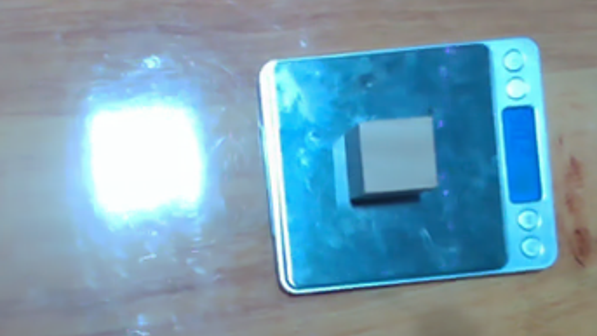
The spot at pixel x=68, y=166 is 0 mm above the tabletop.
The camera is 363 mm above the tabletop.
